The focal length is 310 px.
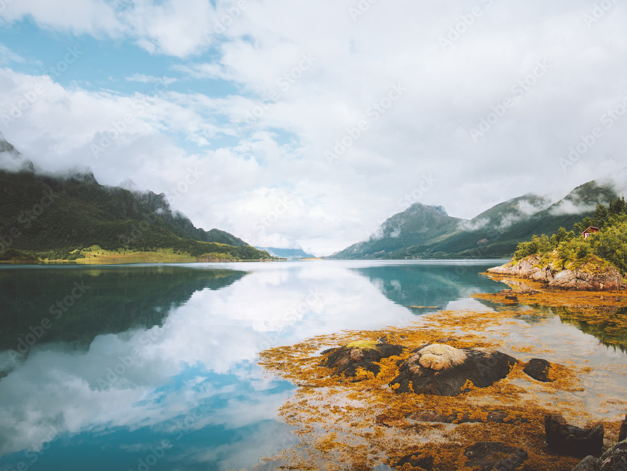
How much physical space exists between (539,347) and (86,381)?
30352 millimetres

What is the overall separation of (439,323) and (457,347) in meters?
10.7

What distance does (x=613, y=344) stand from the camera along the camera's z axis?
74.9ft

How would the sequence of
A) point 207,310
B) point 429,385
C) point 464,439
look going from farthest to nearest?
point 207,310
point 429,385
point 464,439

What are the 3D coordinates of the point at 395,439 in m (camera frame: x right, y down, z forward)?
(2.99, 7.45, 11.15)

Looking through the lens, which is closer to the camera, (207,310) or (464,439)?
(464,439)

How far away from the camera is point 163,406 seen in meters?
15.0

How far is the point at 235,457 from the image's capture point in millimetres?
10701

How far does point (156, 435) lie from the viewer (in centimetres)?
1237

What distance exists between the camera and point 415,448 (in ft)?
34.6

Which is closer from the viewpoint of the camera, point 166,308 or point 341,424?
point 341,424

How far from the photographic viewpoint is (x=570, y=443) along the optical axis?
9666 millimetres

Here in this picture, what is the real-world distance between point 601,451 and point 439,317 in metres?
27.1

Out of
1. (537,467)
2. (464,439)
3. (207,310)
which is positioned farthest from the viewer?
(207,310)

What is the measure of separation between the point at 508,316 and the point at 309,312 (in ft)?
77.8

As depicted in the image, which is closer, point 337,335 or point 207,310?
point 337,335

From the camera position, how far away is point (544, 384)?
51.1ft

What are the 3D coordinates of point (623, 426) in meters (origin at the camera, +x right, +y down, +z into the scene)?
(10.12, 6.25, 9.92)

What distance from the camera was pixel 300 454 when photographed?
10.5 meters

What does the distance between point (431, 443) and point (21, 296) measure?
67271 mm

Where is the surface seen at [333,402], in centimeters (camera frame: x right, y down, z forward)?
(94, 789, 1448)

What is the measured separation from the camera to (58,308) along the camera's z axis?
41976mm

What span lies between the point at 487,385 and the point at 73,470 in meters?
17.6
